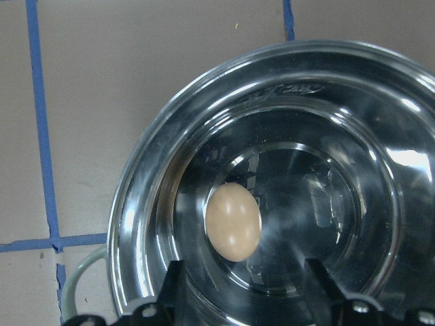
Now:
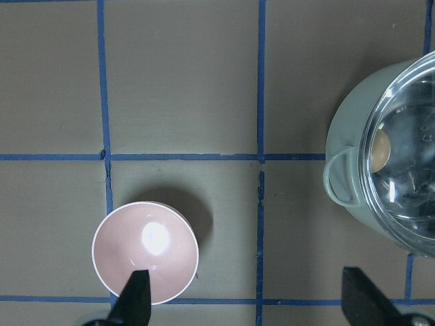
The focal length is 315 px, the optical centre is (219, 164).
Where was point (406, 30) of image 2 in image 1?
[256, 32]
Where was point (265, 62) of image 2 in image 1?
[46, 95]
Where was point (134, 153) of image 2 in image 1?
out of view
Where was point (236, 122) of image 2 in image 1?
[11, 191]
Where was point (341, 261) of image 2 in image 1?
out of view
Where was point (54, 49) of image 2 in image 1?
out of view
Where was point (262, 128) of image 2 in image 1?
[51, 196]
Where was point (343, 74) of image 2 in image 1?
hidden
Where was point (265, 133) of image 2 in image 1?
[58, 204]
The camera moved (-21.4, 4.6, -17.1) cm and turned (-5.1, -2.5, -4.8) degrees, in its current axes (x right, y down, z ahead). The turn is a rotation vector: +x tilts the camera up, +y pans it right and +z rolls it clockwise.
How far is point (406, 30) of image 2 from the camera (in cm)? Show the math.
Match in image 1: (256, 32)
Lens distortion: small
Corrected for the turn = (256, 32) rotated by (5.1, 2.5, 4.8) degrees = (285, 1)
Parallax in x = 285 - 406 = -121 px
Pixels from centre = 285 - 219 = 66 px
Depth = (focal length × move right - pixels from centre × move ahead) / parallax = (315 × (-21.4) - 66 × (-17.1)) / (-121) = (-6741 - (-1128.6)) / (-121) = -5612.4 / (-121) = 46.4 cm
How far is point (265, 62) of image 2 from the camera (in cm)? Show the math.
Match in image 1: (46, 95)
Lens distortion: small
Corrected for the turn = (46, 95) rotated by (5.1, 2.5, 4.8) degrees = (67, 53)
Parallax in x = 67 - 265 = -198 px
Pixels from centre = 67 - 219 = -152 px
Depth = (focal length × move right - pixels from centre × move ahead) / parallax = (315 × (-21.4) - (-152) × (-17.1)) / (-198) = (-6741 - 2599.2) / (-198) = -9340.2 / (-198) = 47.2 cm
